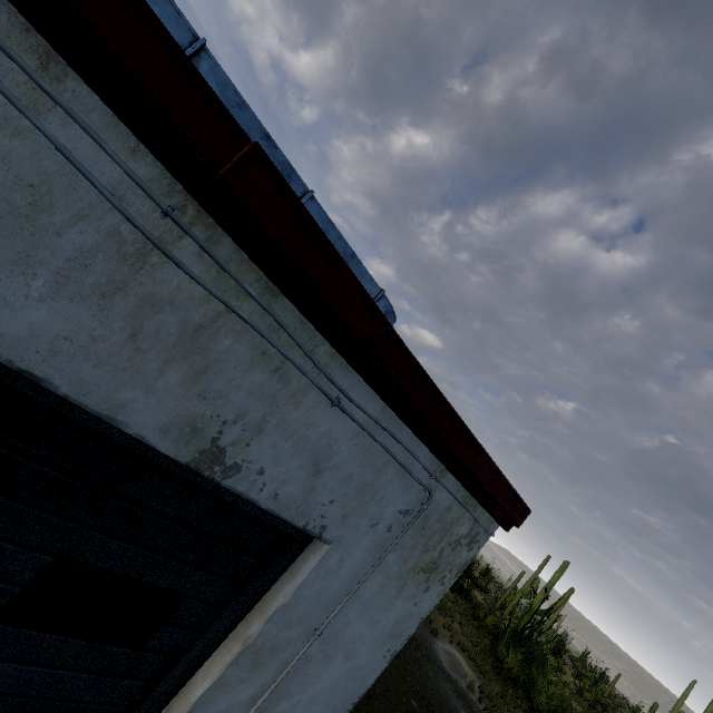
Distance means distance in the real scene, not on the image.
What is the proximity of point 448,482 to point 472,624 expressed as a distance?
2797 cm

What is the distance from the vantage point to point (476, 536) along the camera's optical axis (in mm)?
2775

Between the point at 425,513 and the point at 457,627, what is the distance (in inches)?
930

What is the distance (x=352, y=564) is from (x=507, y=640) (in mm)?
27681

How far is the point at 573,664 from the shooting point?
68.2 meters

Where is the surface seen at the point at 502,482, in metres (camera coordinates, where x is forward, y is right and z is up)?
(2.56, 1.05, -0.91)

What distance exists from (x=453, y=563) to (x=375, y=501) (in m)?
1.15

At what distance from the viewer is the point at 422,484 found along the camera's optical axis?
2240 millimetres

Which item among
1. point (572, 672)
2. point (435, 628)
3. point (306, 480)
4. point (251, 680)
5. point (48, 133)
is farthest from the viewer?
point (572, 672)

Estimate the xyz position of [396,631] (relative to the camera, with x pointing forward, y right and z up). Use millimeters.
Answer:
(2639, 293, -2033)

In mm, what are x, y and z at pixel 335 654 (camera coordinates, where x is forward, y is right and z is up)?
(2377, -137, -1987)

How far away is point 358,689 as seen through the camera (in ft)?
8.64

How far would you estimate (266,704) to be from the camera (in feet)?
7.21

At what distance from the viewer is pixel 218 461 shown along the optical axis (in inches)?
61.5

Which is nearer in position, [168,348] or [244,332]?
[168,348]

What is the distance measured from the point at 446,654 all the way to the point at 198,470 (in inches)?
725

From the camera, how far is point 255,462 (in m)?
1.65

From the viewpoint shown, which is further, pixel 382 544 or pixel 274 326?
pixel 382 544

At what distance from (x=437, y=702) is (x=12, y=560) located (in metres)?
13.4

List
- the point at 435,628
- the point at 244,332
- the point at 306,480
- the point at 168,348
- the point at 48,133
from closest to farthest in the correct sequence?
the point at 48,133
the point at 168,348
the point at 244,332
the point at 306,480
the point at 435,628

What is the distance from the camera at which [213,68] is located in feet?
6.96

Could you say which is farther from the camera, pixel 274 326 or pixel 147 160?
pixel 274 326

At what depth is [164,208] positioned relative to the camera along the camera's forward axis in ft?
3.83
